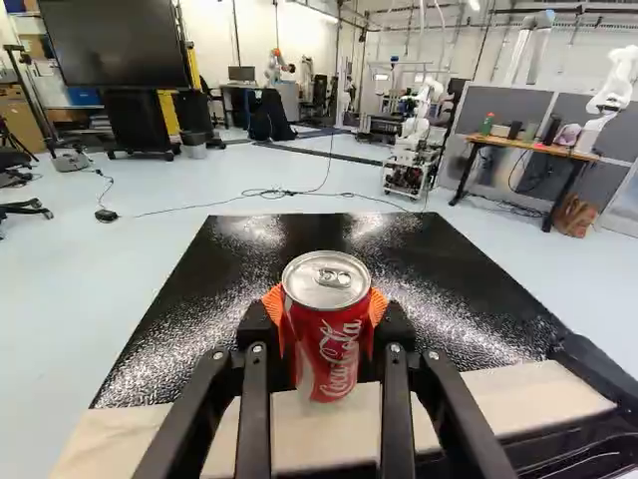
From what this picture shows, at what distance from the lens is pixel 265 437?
86 millimetres

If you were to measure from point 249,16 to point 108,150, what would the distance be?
4509 mm

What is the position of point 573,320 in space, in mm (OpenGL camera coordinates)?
(1417, -408, -1360)

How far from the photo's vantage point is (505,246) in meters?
2.041

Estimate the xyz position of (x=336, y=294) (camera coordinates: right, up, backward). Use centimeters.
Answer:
(0.4, -2.6, -14.1)

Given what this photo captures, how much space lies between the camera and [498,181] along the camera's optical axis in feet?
9.759

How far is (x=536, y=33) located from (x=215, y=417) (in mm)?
3957

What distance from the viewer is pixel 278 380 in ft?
0.702

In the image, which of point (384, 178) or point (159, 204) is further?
point (384, 178)

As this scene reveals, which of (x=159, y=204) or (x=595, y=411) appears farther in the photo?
(x=159, y=204)

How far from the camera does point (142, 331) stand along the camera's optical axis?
0.781ft

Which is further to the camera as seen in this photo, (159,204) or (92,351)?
(159,204)

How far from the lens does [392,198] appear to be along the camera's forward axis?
2852 mm

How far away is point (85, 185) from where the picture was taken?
8.612 feet

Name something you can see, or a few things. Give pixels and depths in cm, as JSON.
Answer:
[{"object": "red soda can", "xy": [333, 349], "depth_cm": 14.9}, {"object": "pale strip", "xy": [518, 402], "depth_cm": 19.7}]

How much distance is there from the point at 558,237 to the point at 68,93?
21.936 feet

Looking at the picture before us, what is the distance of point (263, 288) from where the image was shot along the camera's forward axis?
0.987 feet

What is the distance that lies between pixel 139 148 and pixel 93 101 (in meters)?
1.263
